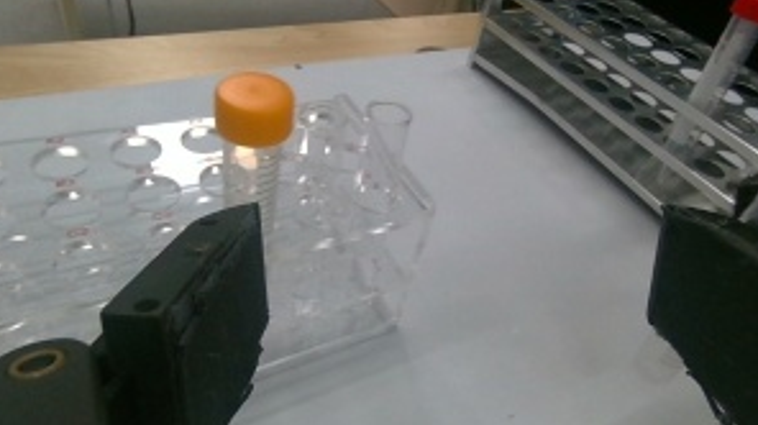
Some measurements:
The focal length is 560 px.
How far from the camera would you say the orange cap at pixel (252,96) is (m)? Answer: Depth: 0.144 metres.
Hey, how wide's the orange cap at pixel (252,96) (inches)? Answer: Somewhere near 0.8 inches.
